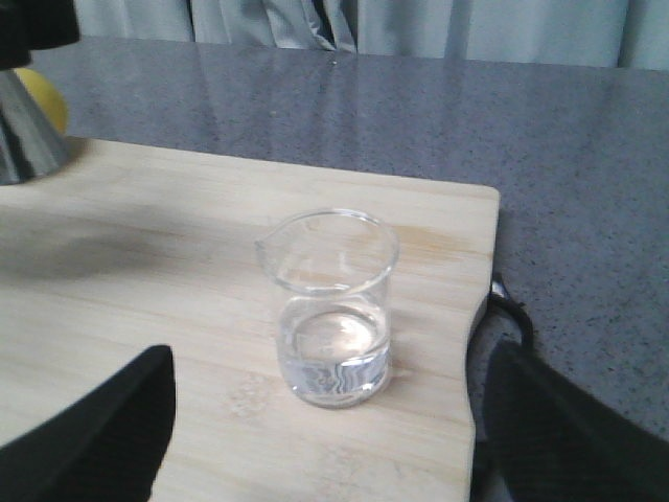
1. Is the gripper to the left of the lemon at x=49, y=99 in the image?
no
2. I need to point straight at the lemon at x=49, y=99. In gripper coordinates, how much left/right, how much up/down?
left: 0.195 metres and up: 0.036 metres
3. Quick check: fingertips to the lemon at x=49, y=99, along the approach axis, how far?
0.269 metres
